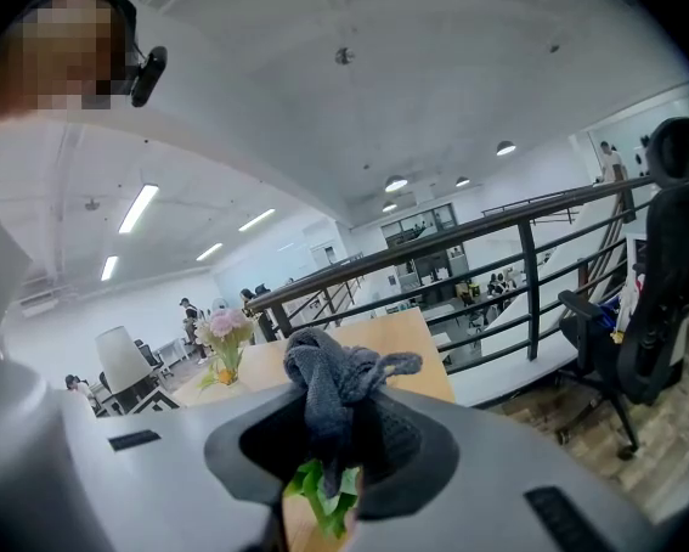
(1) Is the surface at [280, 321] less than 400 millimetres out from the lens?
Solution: no
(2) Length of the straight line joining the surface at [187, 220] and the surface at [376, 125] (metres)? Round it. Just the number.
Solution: 4.64
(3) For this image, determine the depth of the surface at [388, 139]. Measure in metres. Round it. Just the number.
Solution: 3.59
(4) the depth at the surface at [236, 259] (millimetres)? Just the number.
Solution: 5667
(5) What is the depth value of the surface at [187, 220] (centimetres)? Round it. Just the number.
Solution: 352
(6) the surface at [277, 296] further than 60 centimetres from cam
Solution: yes
